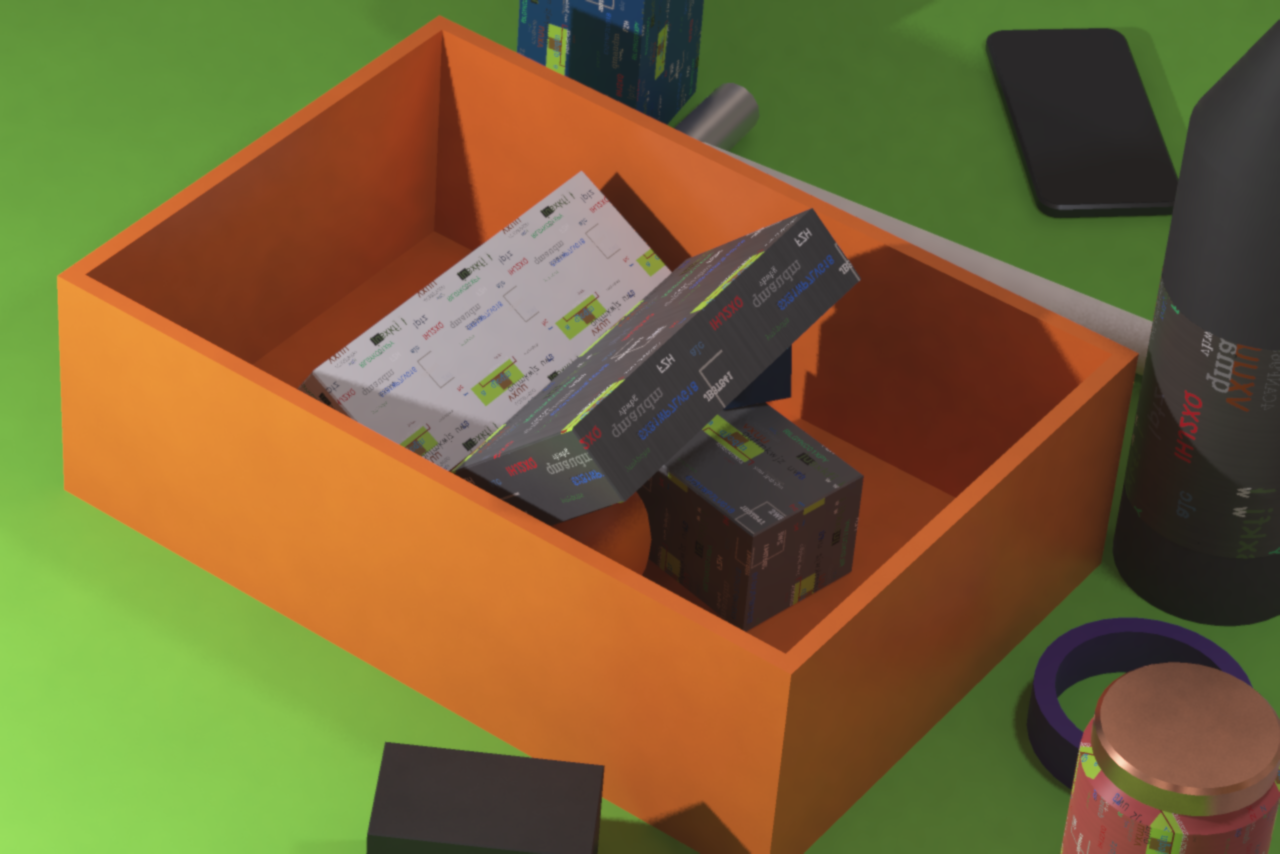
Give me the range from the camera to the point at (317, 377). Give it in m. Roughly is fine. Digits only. 1.8
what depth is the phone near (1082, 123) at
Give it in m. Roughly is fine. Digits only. 2.1
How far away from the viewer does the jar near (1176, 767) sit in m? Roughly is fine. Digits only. 1.6
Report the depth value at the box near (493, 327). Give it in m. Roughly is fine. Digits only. 1.8
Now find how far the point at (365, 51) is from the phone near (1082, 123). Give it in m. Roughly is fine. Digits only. 0.4
